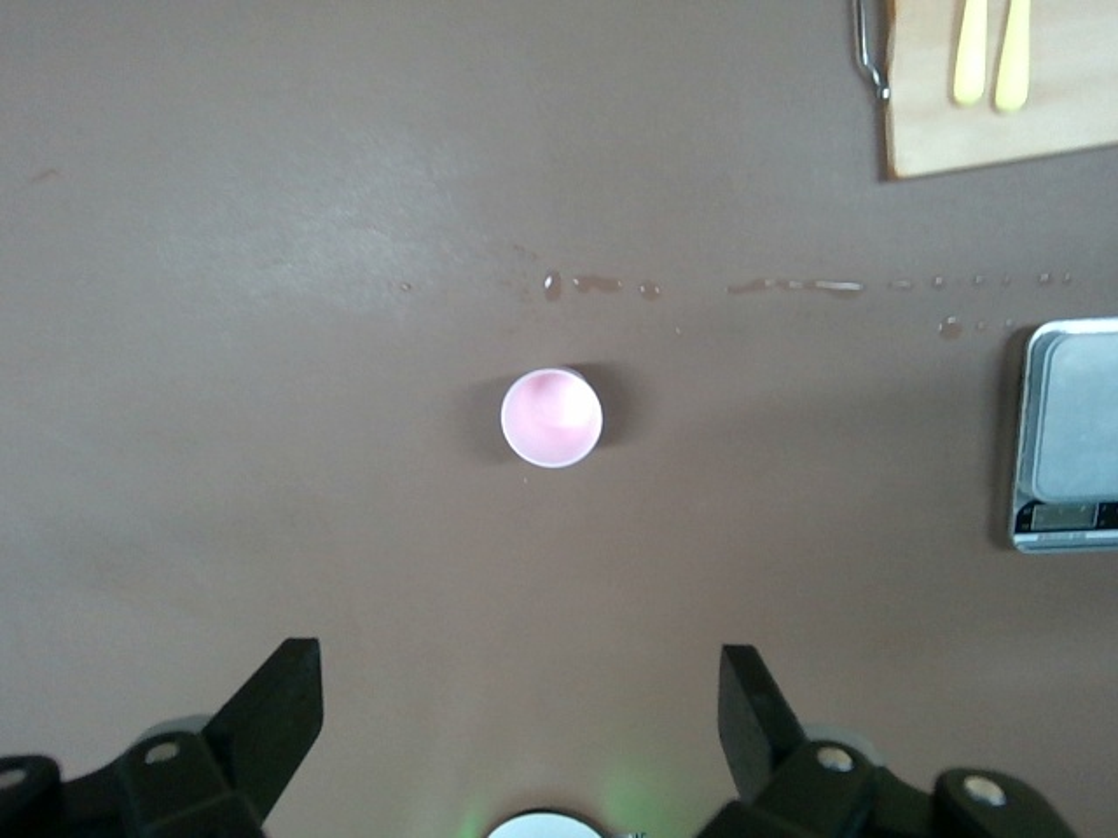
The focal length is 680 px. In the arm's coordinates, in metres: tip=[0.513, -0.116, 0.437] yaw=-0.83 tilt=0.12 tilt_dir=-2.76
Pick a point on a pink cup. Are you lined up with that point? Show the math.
Pink cup: pixel (549, 409)
Where the gripper would land: (573, 398)
Error right in the picture: about -0.021 m
Error up in the picture: about -0.010 m
Picture right, in the arm's axes = (cos(yaw), sin(yaw)) = (cos(-0.83), sin(-0.83)) = (0.675, -0.738)
Picture up, in the arm's axes = (-sin(yaw), cos(yaw)) = (0.738, 0.675)
Move = error right * picture right + error up * picture up = -0.021 * (0.675, -0.738) + (-0.010) * (0.738, 0.675) = (-0.022, 0.009) m
Goal = tip + move = (0.513, -0.116) + (-0.022, 0.009) = (0.491, -0.107) m
Length of the move = sqrt((-0.022)^2 + 0.009^2) = 0.024 m
Lined up (within 0.02 m)? 0.024 >= 0.02, so no
